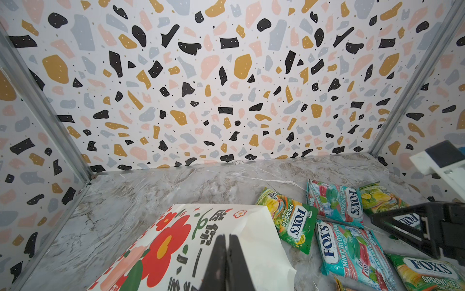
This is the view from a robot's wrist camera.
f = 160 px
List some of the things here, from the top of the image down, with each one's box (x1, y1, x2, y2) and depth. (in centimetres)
- teal candy packet: [307, 179, 364, 228], 46.2 cm
- green yellow candy packet: [256, 187, 318, 254], 43.7 cm
- teal candy packet: [315, 220, 396, 291], 37.2 cm

